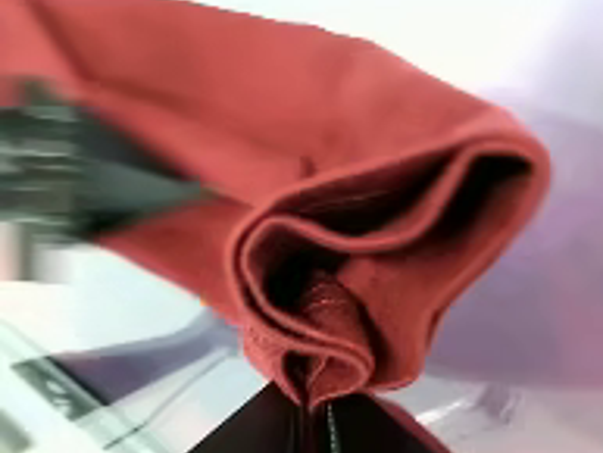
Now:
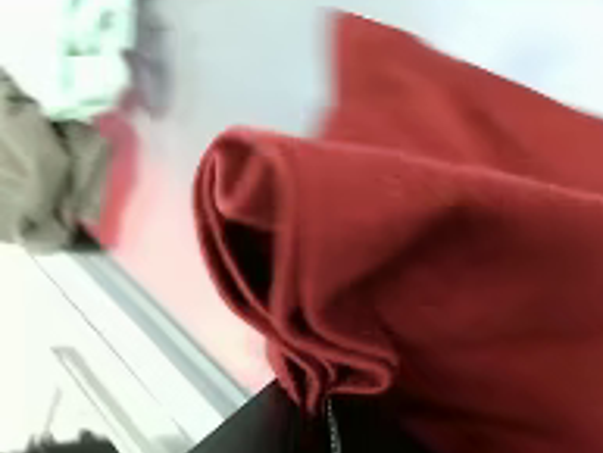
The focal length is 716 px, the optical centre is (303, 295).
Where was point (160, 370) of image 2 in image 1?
out of view
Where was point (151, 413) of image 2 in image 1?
out of view
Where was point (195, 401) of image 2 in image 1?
out of view
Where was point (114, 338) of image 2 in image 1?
out of view
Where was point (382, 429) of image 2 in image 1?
on the gripper
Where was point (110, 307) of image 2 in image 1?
out of view
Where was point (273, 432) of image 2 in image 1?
on the gripper
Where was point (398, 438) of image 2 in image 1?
on the gripper
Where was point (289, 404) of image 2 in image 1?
on the gripper
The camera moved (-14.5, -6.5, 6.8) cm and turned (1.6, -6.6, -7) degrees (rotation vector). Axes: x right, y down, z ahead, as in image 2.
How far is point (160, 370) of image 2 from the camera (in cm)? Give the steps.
Same point in image 1: out of view, so can't triangulate
Depth ≈ 71.4 cm
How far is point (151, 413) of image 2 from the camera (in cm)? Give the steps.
Same point in image 1: out of view, so can't triangulate
Depth ≈ 71.7 cm
